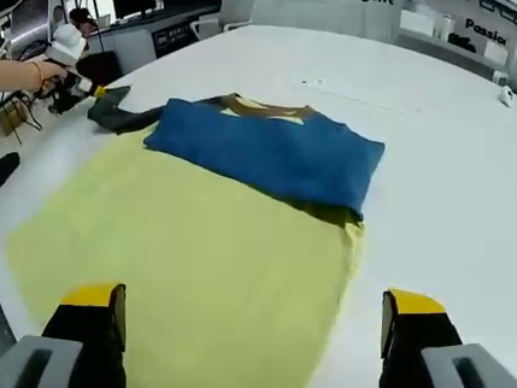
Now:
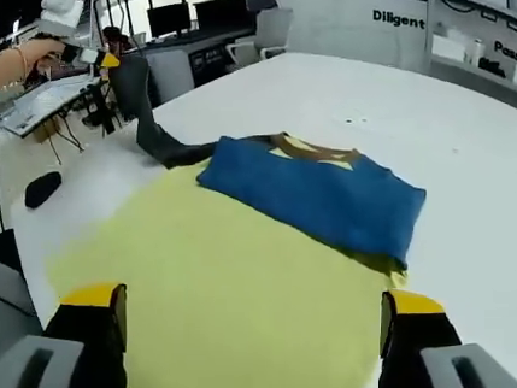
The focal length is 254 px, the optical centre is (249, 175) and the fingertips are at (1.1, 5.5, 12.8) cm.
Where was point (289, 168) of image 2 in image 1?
[238, 126]
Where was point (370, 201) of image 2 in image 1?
[323, 155]
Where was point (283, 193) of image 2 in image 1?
[231, 150]
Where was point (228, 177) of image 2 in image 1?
[175, 138]
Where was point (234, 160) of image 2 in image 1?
[181, 122]
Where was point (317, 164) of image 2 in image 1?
[266, 120]
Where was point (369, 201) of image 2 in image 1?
[322, 155]
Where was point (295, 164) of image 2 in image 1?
[244, 122]
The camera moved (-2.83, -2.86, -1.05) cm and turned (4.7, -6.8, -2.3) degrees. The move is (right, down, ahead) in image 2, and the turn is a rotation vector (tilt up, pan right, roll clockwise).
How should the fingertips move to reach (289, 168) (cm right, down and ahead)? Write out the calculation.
Match in image 1: (238, 126)
Lens distortion: small
With the camera's turn undone = (238, 126) rotated by (-4.7, 6.8, 2.3) degrees = (270, 147)
Disparity in y = 147 - 168 = -21 px
Pixels from centre = 147 - 175 = -28 px
Depth = (focal length · move down - pixels from centre · move ahead) / disparity = (254 · (-2.86) - (-28) · (-1.05)) / (-21) = (-726.44 - 29.4) / (-21) = -755.84 / (-21) = 36.0 cm
Right of the camera ≈ 5.8 cm
Down from the camera ≈ -1.1 cm
From the fingertips = (right, down, depth) - fingertips = (5.8, -1.1, 36.0) - (1.1, 5.5, 12.8) = (4.7, -6.6, 23.2) cm
Between the fingers? no
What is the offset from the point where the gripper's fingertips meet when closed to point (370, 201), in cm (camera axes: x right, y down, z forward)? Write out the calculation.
Match in image 1: (323, 155)
Lens distortion: too large to triangulate
Estimated depth ≈ 28.7 cm
Right of the camera ≈ 14.9 cm
Down from the camera ≈ 3.2 cm
From the fingertips = (right, down, depth) - fingertips = (14.9, 3.2, 28.7) - (1.1, 5.5, 12.8) = (13.8, -2.3, 15.9) cm
Between the fingers? no
